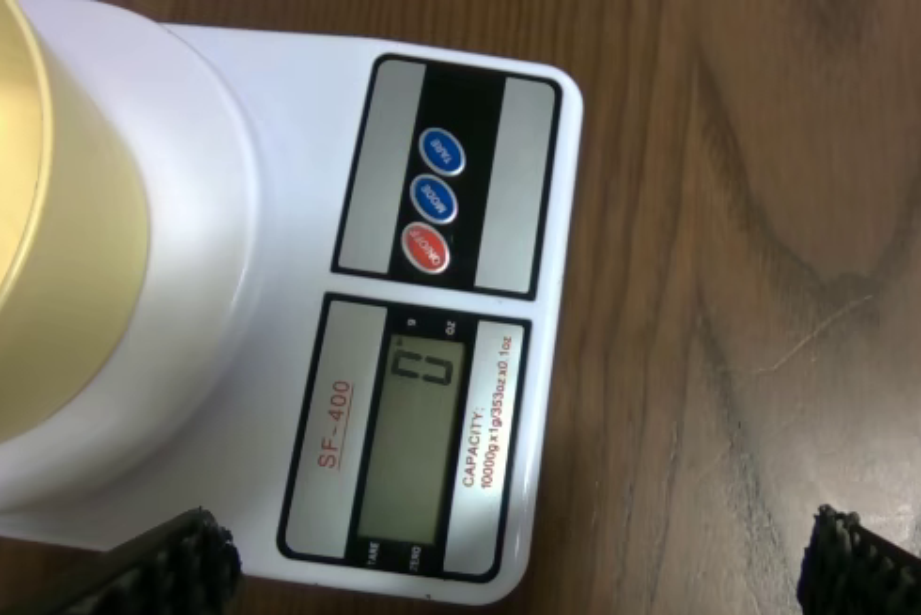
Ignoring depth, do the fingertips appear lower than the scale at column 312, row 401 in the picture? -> yes
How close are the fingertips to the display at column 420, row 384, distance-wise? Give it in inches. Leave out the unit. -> 2.9
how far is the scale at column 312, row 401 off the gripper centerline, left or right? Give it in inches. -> left: 2.1
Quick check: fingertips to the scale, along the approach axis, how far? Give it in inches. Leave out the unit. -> 2.5
